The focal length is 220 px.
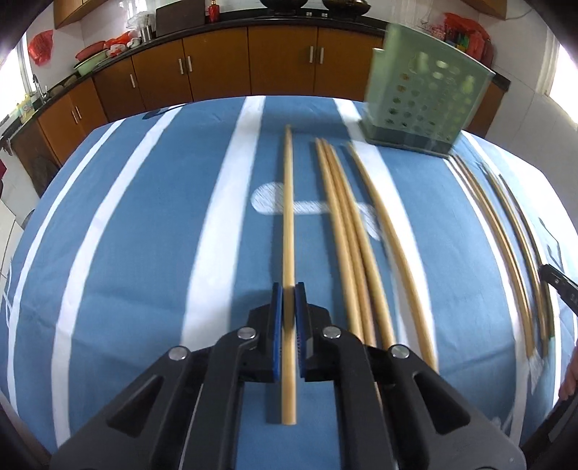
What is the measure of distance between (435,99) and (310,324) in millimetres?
249

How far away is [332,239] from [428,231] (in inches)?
3.47

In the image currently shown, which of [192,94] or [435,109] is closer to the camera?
[435,109]

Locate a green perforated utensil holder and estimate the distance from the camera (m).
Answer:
(422,97), 0.167 m

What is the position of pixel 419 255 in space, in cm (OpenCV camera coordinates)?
(10.0, 1.5, 14.8)

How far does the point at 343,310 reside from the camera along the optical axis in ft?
0.413

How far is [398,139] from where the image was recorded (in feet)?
0.723

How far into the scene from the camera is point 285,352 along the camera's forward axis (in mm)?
107

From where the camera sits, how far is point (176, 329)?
0.115 m

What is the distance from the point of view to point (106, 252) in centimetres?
14.0

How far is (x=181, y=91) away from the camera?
1073 mm

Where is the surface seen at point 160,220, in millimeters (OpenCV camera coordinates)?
(-104, -13, 159)

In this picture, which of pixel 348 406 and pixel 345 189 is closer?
pixel 348 406

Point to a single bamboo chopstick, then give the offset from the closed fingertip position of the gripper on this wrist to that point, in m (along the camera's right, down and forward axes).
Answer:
[288,224], offset (0.000, -0.043, 0.025)

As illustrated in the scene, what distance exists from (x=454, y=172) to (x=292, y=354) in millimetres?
274

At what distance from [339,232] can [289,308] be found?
0.066 metres

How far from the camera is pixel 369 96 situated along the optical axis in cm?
20.9

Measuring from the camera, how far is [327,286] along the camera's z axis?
13.5cm
